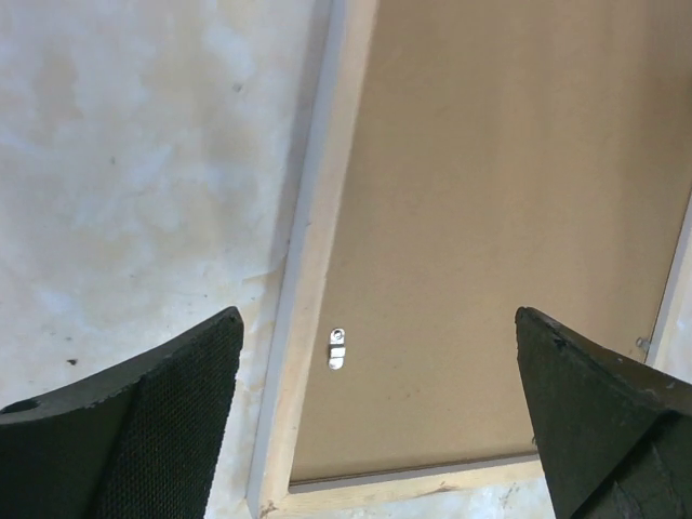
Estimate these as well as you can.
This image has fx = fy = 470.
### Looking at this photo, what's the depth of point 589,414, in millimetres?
around 93 millimetres

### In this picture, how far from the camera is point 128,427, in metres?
around 0.083 metres

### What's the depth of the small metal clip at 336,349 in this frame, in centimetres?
around 26.7 centimetres

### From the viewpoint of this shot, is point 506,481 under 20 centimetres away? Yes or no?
no

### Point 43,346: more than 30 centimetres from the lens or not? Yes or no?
no

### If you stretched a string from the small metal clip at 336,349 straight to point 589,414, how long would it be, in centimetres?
around 18.4 centimetres

